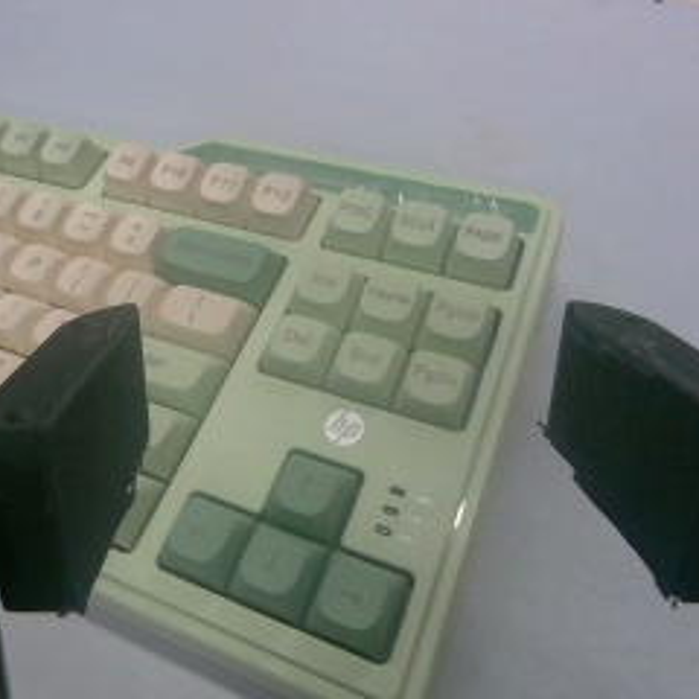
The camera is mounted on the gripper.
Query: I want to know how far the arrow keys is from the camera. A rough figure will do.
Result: roughly 14 cm
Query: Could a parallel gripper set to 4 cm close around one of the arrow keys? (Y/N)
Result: Y
